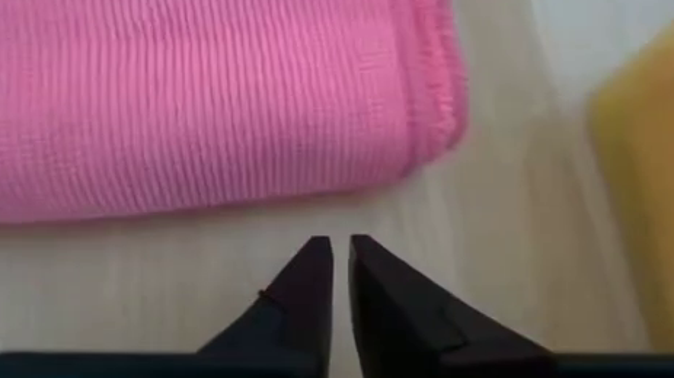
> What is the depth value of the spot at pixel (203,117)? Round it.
About 10 cm from the camera.
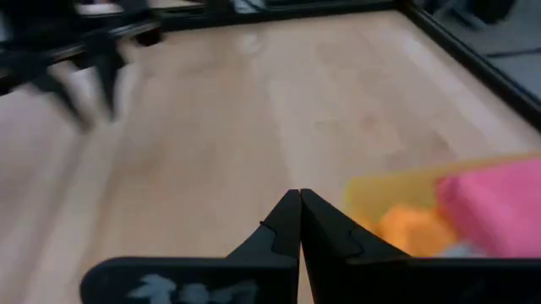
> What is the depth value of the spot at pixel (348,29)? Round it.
About 49 cm from the camera.
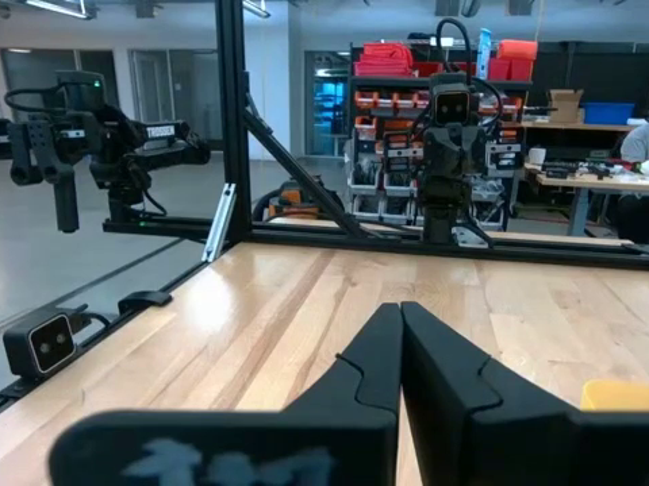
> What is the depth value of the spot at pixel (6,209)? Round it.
About 409 cm from the camera.
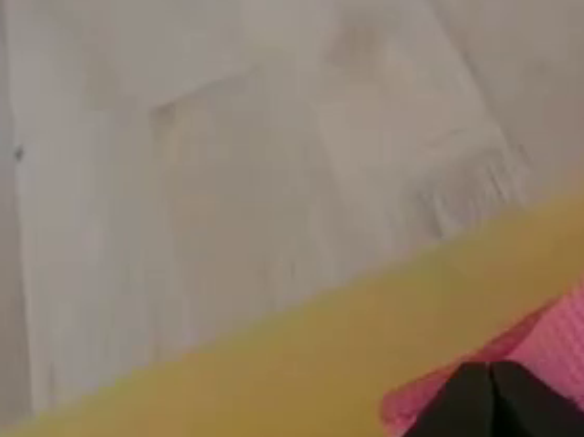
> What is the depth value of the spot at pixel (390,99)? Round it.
About 19 cm from the camera.
